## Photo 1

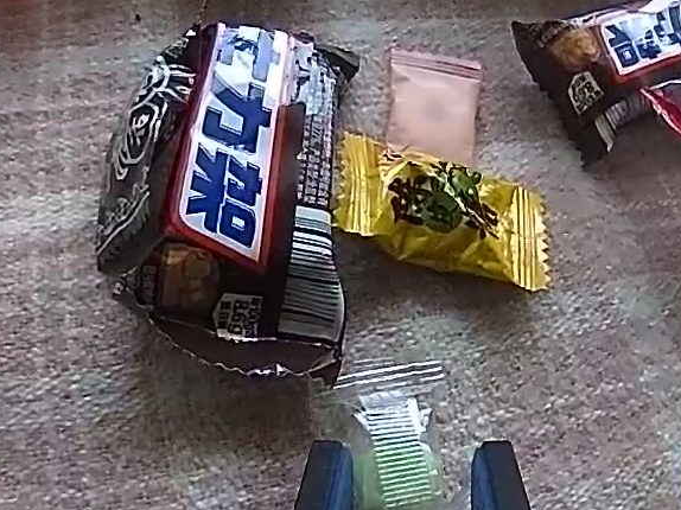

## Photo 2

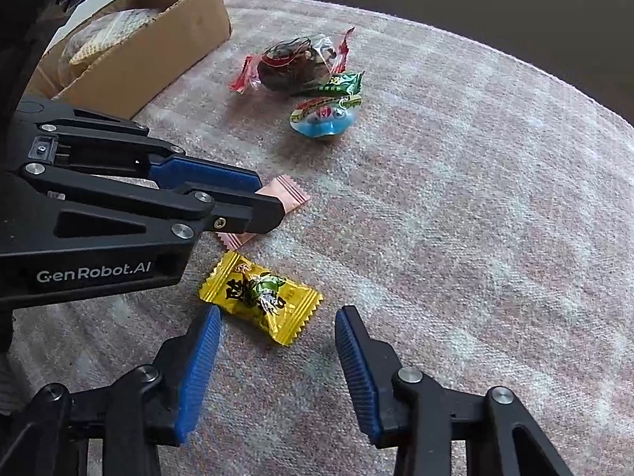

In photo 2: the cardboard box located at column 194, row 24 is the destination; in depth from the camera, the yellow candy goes farther
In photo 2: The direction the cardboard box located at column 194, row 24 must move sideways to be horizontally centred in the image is right.
